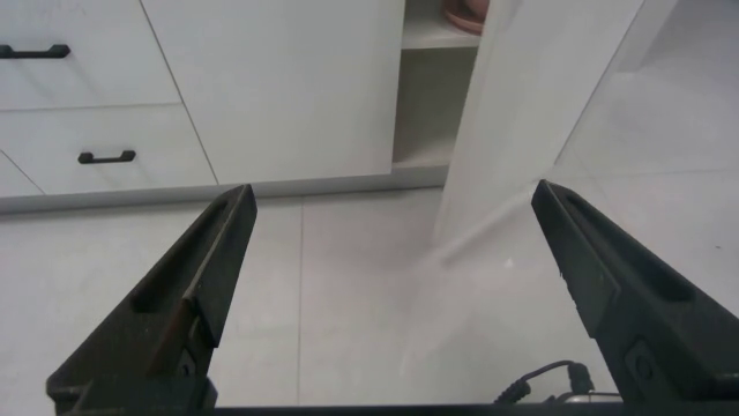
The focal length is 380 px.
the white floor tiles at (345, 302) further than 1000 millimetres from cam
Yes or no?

no

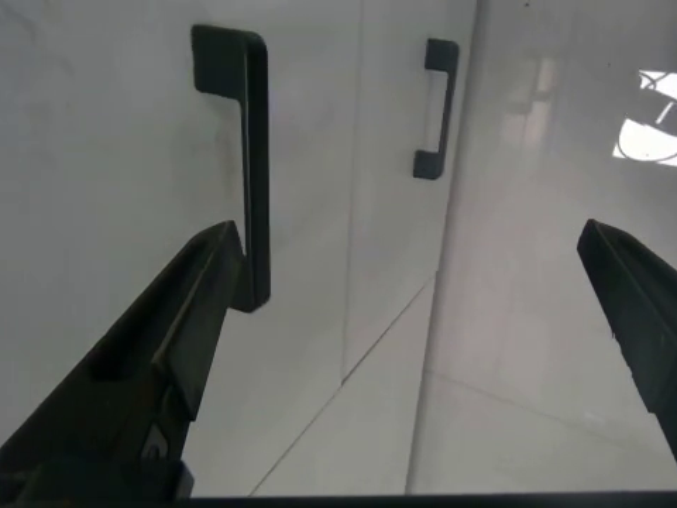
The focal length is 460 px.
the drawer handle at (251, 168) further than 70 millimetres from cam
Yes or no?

yes

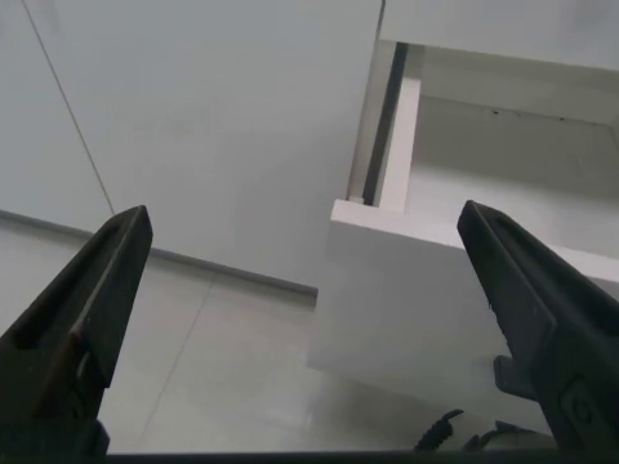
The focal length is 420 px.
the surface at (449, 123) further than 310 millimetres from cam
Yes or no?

yes

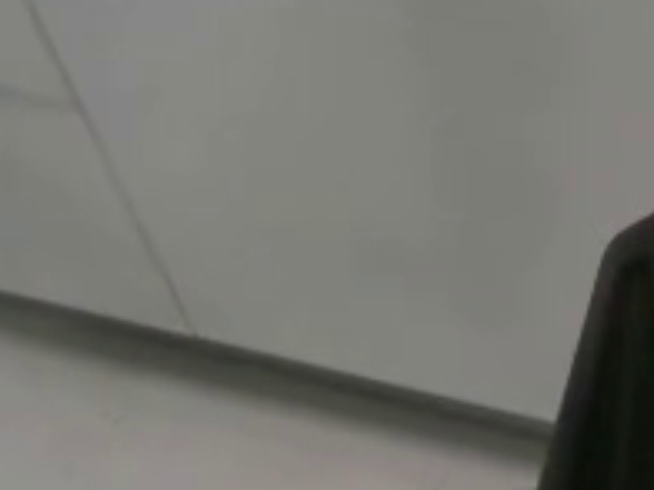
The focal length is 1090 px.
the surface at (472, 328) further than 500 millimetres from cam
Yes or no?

yes

